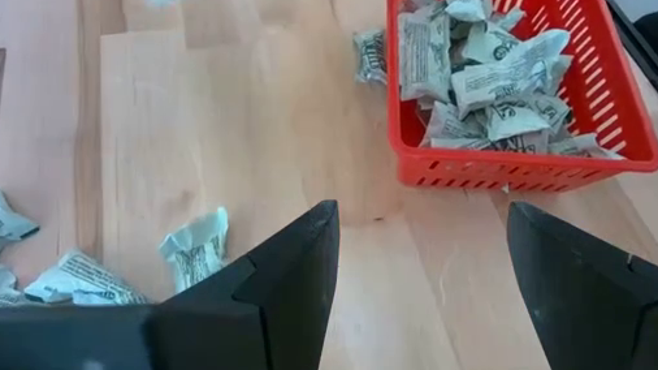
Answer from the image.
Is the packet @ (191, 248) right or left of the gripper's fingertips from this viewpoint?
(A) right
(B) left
B
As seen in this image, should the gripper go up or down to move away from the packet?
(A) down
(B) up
B
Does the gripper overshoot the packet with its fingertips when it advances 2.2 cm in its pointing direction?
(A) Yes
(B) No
B
